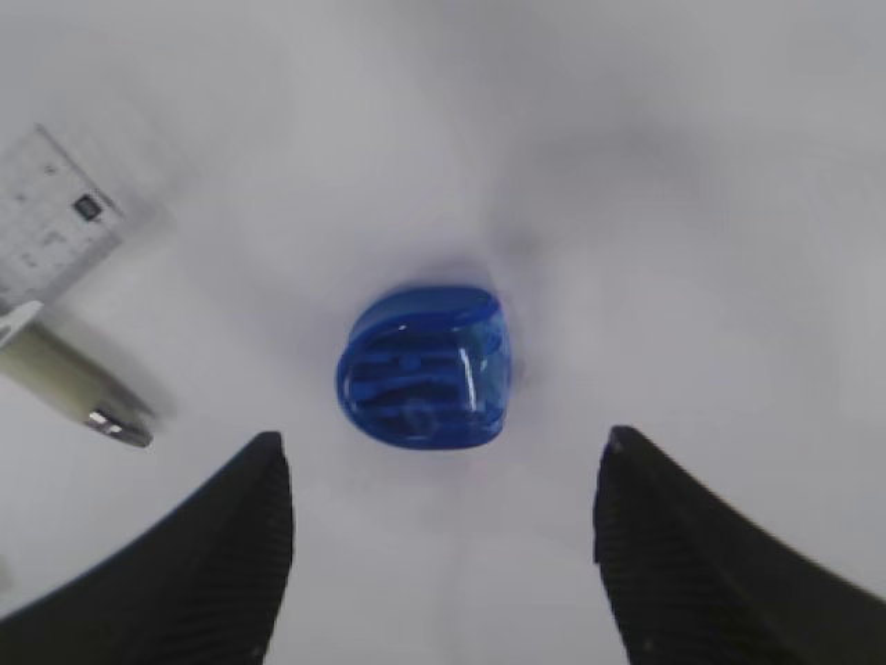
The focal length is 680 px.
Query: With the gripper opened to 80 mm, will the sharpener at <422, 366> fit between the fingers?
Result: Yes
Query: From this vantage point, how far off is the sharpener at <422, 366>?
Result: About 156 mm.
